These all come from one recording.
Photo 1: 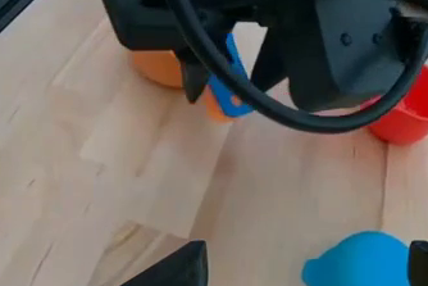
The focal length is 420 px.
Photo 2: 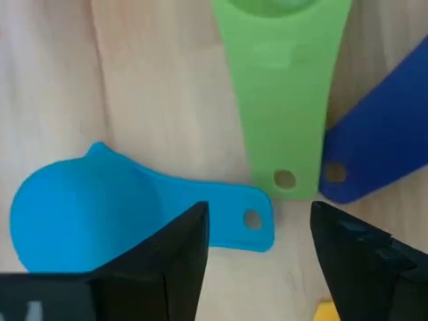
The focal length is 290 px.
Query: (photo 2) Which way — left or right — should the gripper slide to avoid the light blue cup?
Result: Right.
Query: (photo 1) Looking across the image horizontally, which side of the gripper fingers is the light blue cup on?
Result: Right.
